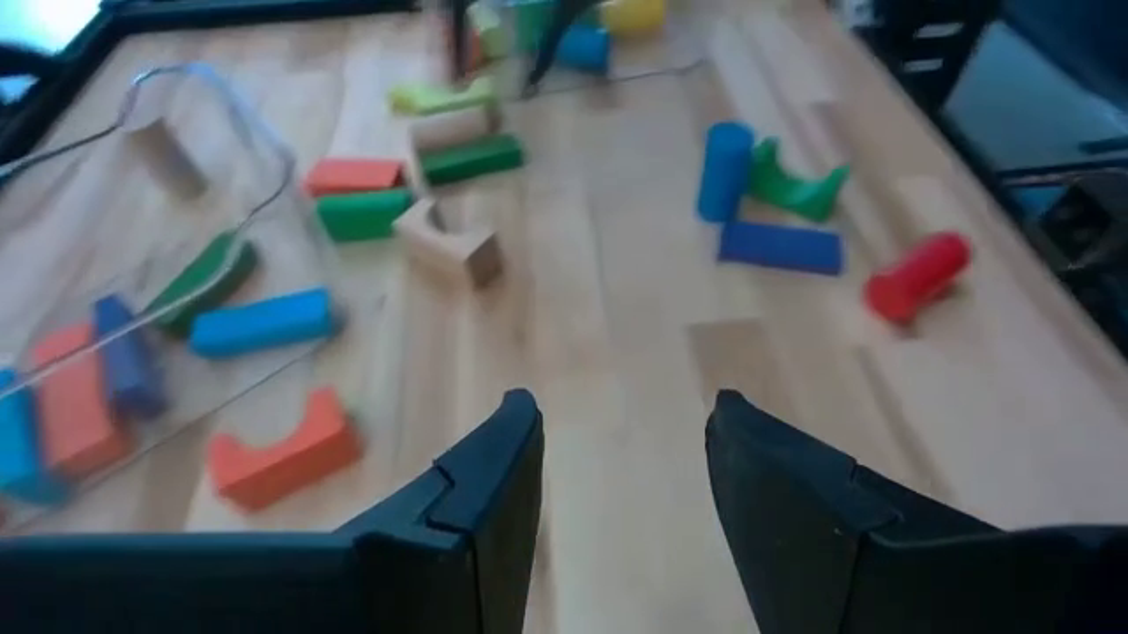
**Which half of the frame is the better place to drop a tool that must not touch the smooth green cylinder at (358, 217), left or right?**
right

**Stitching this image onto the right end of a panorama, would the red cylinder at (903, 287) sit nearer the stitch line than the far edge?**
no

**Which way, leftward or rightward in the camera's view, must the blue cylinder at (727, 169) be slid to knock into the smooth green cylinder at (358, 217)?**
leftward

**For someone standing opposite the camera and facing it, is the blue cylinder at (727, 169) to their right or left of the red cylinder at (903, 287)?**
right

